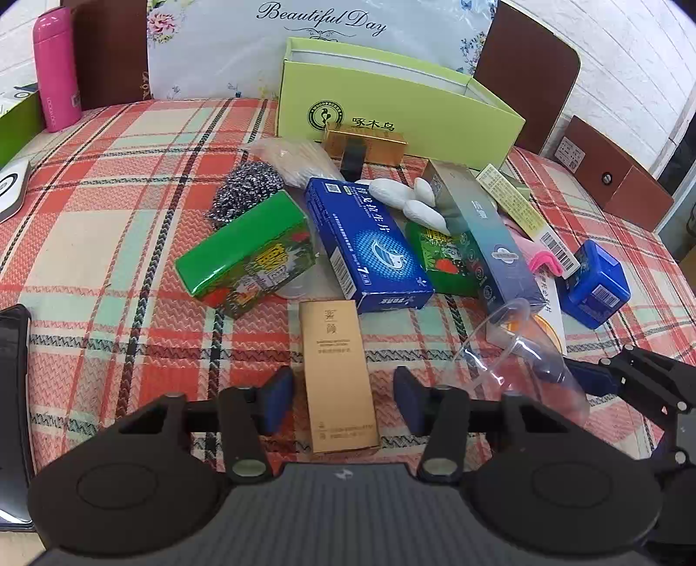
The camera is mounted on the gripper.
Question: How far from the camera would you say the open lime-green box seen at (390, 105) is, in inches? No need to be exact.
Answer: Looks like 11 inches.

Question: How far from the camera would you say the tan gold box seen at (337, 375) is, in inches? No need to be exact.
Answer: Looks like 5 inches.

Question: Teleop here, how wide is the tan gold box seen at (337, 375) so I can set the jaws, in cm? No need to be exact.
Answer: It measures about 3 centimetres.

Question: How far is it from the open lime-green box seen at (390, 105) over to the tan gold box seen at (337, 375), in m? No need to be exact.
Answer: Around 0.27 metres, point to point.

